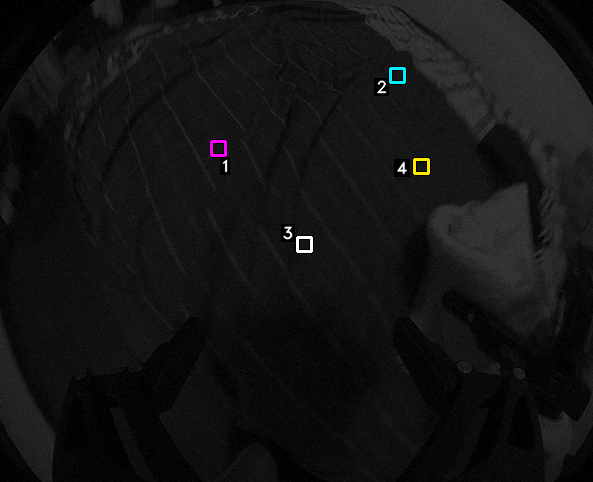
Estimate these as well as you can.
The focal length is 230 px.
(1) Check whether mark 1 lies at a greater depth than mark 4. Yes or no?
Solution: no
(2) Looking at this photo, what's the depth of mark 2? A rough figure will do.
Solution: ~14 inches
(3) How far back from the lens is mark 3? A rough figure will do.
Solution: ~9 inches
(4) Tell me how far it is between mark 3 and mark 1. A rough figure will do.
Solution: ~6 inches
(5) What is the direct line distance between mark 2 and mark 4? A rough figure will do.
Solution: ~11 inches
